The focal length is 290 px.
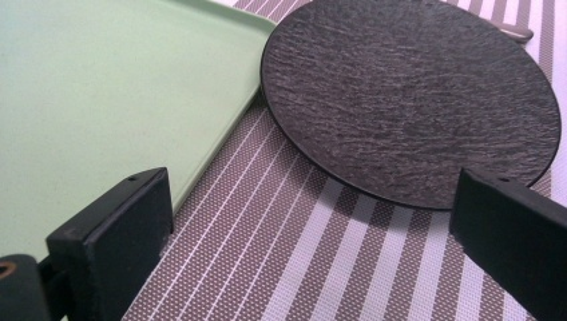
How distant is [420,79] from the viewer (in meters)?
0.227

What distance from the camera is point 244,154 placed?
19.9 cm

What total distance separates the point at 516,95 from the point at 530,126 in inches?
1.12

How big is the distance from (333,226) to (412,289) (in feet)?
0.178

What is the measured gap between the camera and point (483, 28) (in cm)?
24.2

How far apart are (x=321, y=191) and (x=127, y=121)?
0.147 metres

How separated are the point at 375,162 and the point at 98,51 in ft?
0.784

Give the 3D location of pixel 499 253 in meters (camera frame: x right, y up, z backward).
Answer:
(0.057, -0.025, -0.076)

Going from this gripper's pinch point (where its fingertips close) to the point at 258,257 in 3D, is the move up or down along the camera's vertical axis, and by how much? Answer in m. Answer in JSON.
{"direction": "down", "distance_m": 0.049}

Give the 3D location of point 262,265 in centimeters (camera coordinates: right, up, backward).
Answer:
(-1.1, -5.9, -16.3)

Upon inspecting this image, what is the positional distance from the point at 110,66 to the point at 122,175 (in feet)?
0.344

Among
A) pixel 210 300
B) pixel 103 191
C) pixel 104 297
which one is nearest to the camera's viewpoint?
pixel 104 297

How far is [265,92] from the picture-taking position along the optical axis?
0.195 m

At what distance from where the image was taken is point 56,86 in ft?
0.728

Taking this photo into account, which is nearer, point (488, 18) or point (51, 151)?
point (51, 151)

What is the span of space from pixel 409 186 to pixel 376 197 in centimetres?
2.5

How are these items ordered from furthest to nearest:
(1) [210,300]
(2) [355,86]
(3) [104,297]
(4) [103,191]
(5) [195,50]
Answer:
(5) [195,50] → (2) [355,86] → (4) [103,191] → (1) [210,300] → (3) [104,297]

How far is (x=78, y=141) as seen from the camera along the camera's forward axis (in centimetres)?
19.9

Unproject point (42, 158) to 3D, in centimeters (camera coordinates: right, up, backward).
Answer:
(-16.0, 0.1, -19.1)

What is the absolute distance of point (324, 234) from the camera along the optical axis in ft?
0.569

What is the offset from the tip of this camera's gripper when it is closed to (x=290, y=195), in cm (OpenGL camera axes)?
(-0.4, -1.6, -7.2)

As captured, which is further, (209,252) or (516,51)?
(516,51)

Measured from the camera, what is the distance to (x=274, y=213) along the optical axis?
0.179 meters

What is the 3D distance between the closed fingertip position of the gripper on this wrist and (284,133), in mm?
72

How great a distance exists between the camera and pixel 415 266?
16.7 centimetres

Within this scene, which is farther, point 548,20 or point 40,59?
point 548,20

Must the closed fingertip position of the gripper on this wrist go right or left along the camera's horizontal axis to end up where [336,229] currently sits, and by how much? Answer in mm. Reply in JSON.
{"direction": "right", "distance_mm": 23}
